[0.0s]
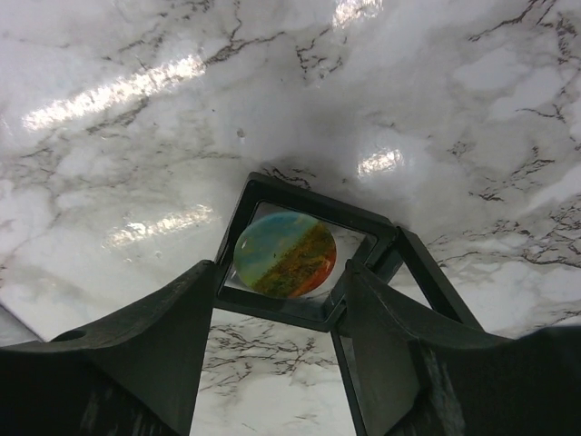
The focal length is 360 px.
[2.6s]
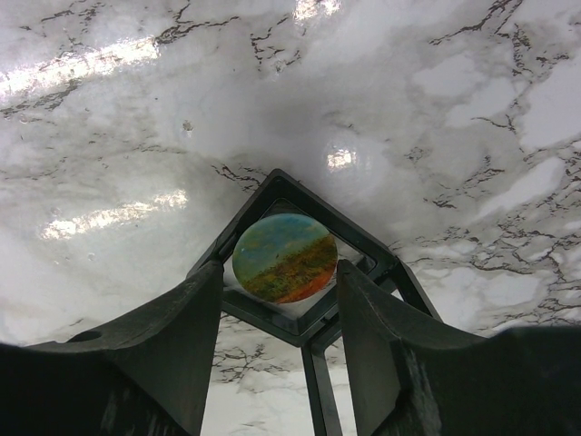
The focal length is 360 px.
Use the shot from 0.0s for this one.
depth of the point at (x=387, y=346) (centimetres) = 8.0
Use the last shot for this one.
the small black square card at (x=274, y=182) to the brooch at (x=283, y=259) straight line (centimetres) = 3.0
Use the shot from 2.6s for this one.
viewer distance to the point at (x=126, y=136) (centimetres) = 13.1
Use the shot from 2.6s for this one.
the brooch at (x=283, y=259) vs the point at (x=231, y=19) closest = point at (x=231, y=19)
